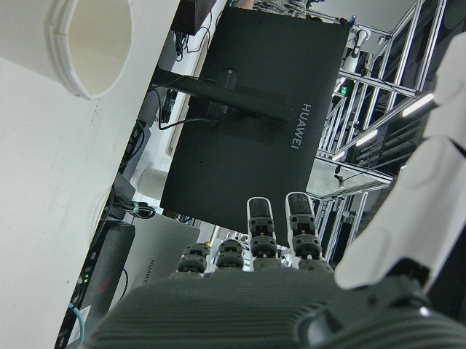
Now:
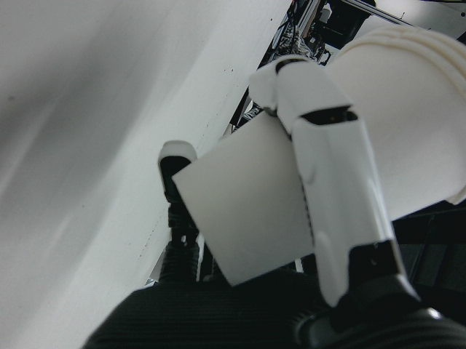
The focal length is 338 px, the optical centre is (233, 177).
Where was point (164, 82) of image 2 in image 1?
out of view
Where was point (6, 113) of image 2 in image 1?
out of view
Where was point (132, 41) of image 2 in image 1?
out of view
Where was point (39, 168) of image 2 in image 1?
out of view
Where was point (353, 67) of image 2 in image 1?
out of view
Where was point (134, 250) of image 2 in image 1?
[78, 107]
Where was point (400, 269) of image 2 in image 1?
on the gripper
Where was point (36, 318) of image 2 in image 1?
out of view
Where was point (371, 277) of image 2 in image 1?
on the gripper
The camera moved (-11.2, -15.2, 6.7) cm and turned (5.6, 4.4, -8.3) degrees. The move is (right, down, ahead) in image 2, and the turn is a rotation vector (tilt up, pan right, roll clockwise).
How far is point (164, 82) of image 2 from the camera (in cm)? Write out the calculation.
In image 1: out of view, so can't triangulate
Depth by eye: about 22.4 cm
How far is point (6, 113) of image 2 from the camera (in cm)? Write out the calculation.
In image 1: out of view, so can't triangulate
Depth by eye: about 11.0 cm
